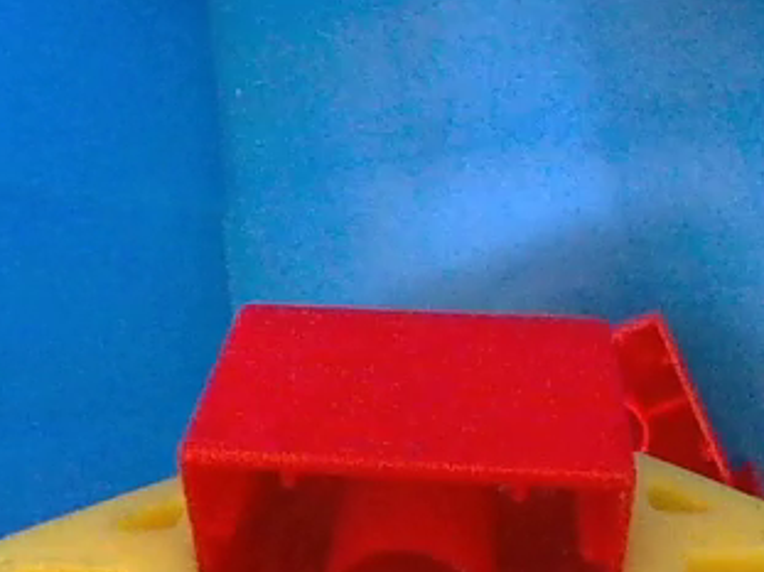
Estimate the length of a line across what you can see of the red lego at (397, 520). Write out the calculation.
True size ≈ 3.0 cm
Opposite edges: (190, 520), (630, 520)
Size in pixels = 630 - 190 = 440 px
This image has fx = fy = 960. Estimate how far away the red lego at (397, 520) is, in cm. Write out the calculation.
Depth = focal length × true size / size in pixels = 960 × 3.0 / 440 = 6.5 cm
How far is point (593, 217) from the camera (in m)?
0.188
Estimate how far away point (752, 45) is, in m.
0.184
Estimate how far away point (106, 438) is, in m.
0.153
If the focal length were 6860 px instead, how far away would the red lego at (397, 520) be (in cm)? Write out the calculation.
Depth = focal length × true size / size in pixels = 6860 × 3.0 / 440 = 46.8 cm
